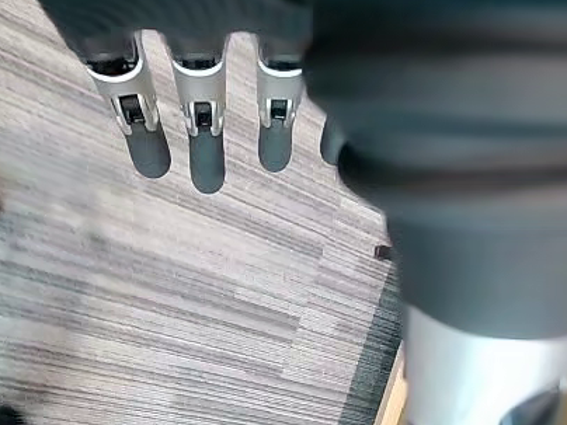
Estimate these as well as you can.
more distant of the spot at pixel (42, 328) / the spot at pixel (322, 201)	the spot at pixel (322, 201)
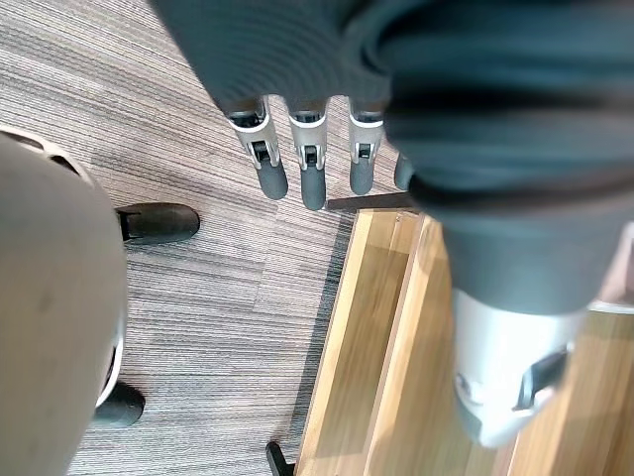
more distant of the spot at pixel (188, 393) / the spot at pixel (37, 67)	the spot at pixel (188, 393)
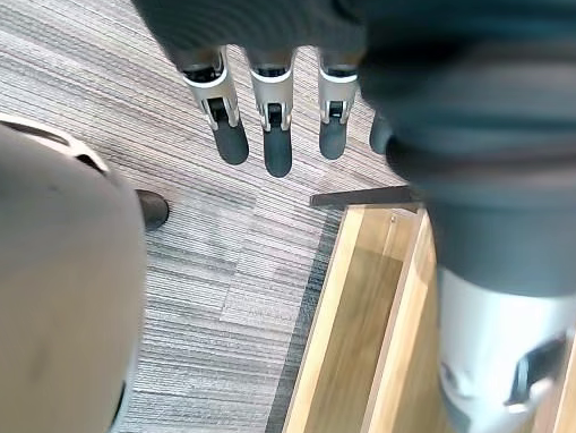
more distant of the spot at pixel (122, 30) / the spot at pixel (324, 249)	the spot at pixel (324, 249)
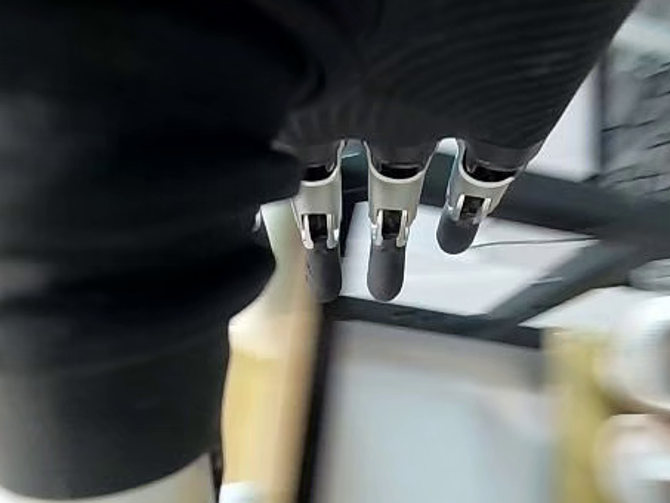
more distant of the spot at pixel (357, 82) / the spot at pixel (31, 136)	the spot at pixel (357, 82)
